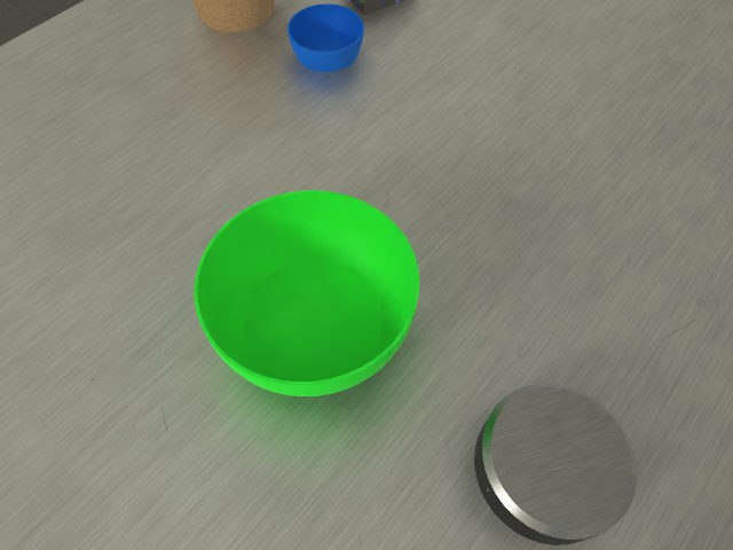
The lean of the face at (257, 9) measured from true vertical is 8 degrees.
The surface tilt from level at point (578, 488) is 0 degrees.
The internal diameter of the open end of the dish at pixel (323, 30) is 6.5 cm.
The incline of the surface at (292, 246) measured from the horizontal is 55 degrees.
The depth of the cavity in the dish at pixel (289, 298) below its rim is 5.3 cm.
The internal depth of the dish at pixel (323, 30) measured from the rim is 2.3 cm.
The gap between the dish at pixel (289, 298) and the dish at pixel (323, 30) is 18.2 cm.
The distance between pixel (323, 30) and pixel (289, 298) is 29.5 cm.
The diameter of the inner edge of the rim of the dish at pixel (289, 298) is 13.1 cm.
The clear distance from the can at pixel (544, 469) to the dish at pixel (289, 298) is 6.5 cm.
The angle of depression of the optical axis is 59 degrees.
